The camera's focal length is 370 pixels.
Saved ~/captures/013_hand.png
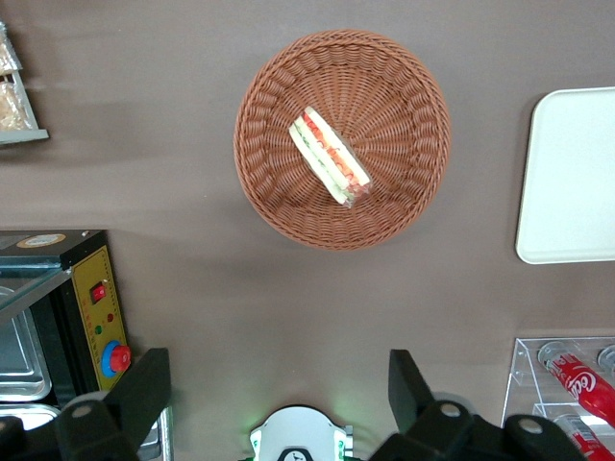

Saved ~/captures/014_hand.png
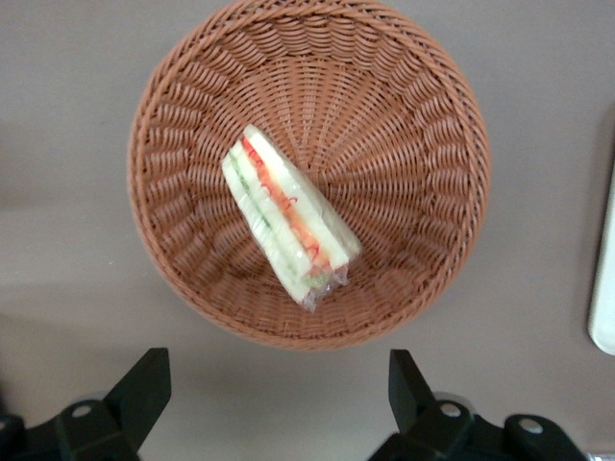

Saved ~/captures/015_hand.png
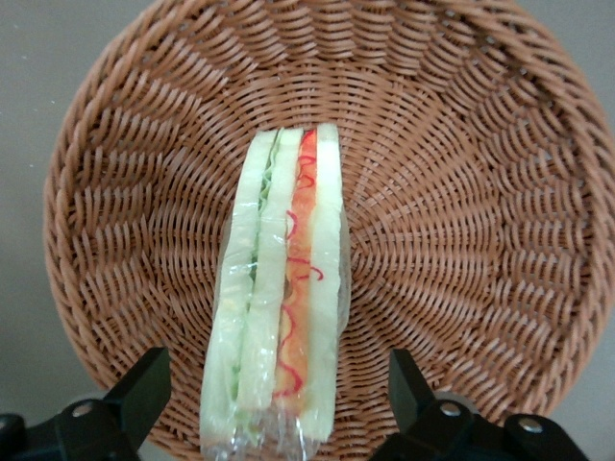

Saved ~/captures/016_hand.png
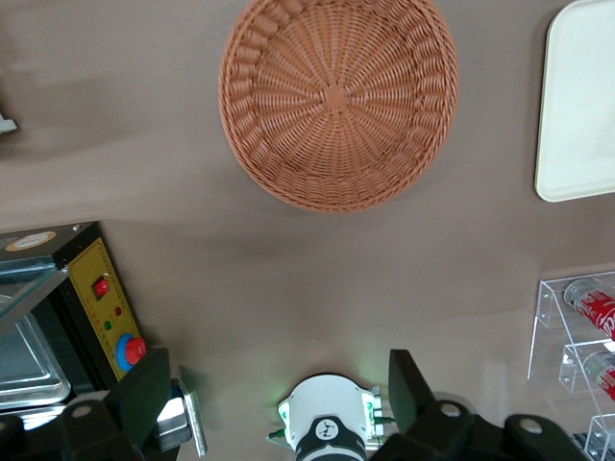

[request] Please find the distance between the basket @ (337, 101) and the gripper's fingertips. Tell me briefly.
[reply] I'd put it at 40.9 centimetres.
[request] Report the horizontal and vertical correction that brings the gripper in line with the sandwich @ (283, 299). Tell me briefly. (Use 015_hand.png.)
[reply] I'd say 0.2 centimetres to the right and 3.0 centimetres up.
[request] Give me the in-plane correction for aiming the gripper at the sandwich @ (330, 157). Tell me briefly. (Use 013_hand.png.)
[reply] Jog 3.9 centimetres to the right and 9.8 centimetres up.
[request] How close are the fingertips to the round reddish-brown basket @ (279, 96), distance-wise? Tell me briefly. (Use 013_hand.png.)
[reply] My estimate: 43.9 centimetres.
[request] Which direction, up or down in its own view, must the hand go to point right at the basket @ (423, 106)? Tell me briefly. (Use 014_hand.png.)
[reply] Up, in its own frame.
